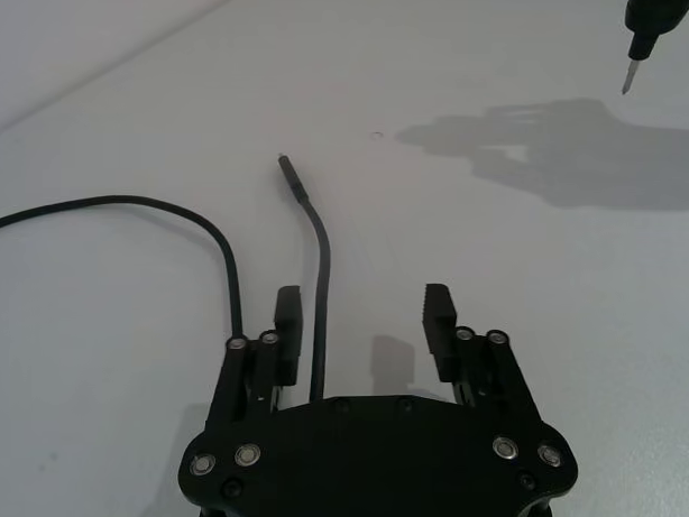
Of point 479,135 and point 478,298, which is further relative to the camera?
point 479,135

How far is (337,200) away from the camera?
0.828 feet

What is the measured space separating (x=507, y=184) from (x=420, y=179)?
5.0 centimetres

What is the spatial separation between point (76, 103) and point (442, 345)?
35.6 centimetres

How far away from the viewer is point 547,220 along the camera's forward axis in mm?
230

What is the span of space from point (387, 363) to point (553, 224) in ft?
0.384

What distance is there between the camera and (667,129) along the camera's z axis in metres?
0.274

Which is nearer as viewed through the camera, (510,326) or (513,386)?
(513,386)

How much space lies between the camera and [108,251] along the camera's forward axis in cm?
24.5

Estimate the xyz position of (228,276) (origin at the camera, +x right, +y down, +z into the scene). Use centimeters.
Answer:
(-5.7, 0.9, 21.7)

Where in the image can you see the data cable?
(324,282)

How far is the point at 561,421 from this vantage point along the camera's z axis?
0.531 ft

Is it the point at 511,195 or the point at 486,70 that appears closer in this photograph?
the point at 511,195

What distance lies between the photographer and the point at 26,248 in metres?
0.248

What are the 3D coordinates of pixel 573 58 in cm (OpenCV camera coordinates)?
(18.0, -15.7, 34.3)

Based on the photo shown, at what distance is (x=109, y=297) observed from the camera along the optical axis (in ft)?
0.733

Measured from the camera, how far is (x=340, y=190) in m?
0.258

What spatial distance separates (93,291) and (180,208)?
0.063 metres
